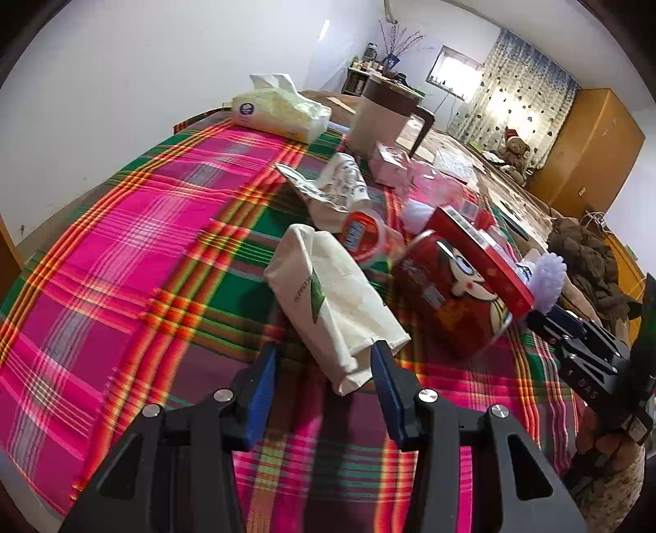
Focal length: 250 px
Find the flat red carton and give the pixel. Answer: (488, 254)
Need depth of the tissue pack from the camera. Answer: Roughly 28.7 centimetres.
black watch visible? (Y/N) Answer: N
Please report the distance between the lens and the spot at pixel (401, 294). Answer: Roughly 18.6 centimetres from the viewpoint.
Point to a crumpled cream paper bag. Answer: (336, 304)
